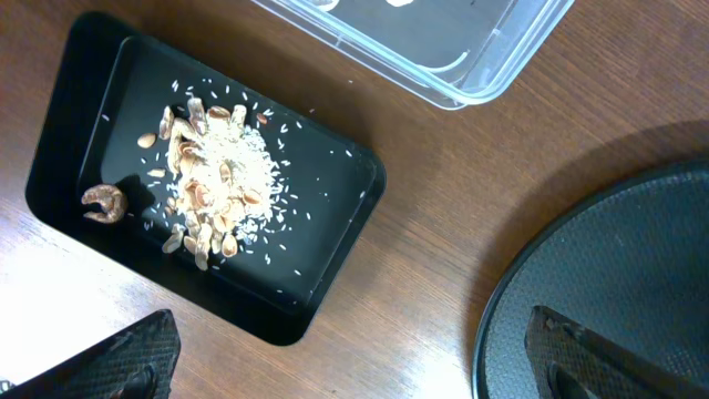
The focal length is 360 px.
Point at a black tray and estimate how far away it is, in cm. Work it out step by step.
Location: (122, 68)
Endpoints: (50, 106), (344, 259)
Size in pixels = √((344 - 50)² + (259 - 106)²) = 331 px
Physical size ≈ 27.0 cm
Distance = focal length × physical size / size in pixels = 360 × 27.0 / 331 = 29.4 cm
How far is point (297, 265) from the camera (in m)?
0.332
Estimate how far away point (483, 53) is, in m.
0.278
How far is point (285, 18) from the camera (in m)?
0.290
